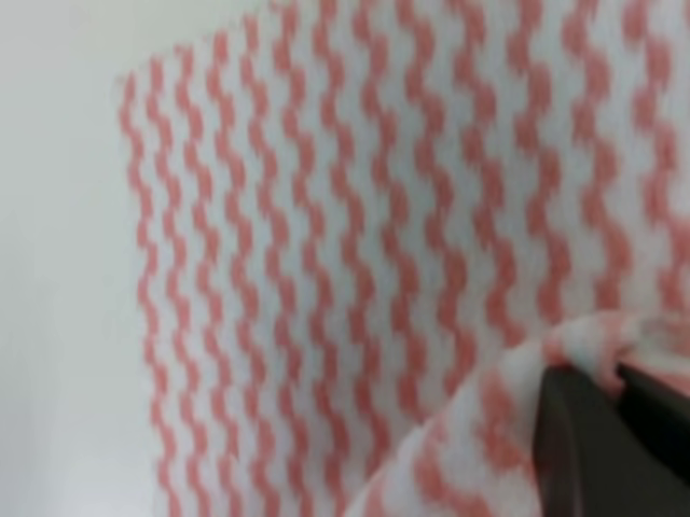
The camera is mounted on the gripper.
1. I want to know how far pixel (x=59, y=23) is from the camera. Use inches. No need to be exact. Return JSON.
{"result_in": 10}
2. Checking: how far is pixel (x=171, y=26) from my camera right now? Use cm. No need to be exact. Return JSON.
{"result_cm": 22}
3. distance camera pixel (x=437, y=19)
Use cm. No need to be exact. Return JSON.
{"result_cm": 17}
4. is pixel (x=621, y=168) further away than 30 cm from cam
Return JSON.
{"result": false}
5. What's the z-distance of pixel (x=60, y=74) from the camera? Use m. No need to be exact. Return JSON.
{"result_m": 0.25}
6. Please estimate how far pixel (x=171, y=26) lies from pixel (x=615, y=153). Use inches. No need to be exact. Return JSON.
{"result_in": 6}
